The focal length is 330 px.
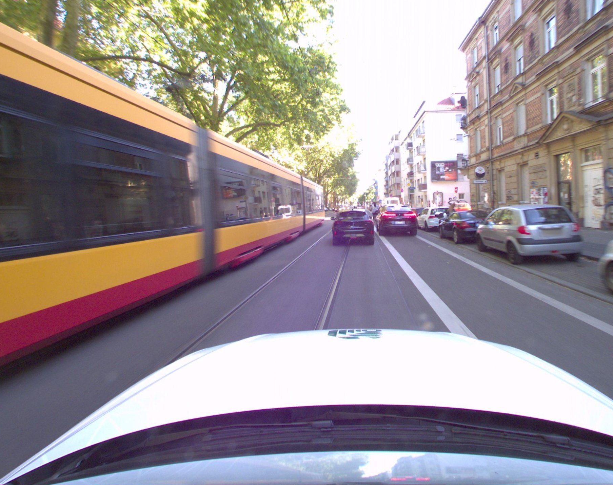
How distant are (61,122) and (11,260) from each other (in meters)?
1.43

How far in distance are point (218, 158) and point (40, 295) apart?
15.0 ft

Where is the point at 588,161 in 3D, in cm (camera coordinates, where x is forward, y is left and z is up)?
(1307, -1284, 357)

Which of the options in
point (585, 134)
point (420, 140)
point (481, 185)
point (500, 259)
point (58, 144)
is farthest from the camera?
point (420, 140)

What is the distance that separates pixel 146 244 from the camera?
5012 mm

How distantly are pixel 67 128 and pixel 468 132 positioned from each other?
2993cm

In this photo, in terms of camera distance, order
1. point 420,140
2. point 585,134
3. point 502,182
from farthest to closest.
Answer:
point 420,140 > point 502,182 > point 585,134

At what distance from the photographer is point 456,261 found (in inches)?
343

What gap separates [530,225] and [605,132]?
8.70 m

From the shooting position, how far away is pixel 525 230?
746 centimetres

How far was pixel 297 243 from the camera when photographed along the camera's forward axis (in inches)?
573

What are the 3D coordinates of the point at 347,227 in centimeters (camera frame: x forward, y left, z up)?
(1262, -167, 58)

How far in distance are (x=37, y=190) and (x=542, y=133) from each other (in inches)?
808

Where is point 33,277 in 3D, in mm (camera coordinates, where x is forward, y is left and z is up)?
(3487, 2483, -291)

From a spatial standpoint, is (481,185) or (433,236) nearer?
(433,236)

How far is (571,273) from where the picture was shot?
21.0 ft

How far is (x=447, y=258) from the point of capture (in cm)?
927

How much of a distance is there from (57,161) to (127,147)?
8.38ft

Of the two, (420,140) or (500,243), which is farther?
(420,140)

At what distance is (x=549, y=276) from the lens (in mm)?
6401

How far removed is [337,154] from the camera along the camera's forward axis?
151 ft

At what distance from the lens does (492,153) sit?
2236 cm

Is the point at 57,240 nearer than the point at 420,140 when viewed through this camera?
Yes
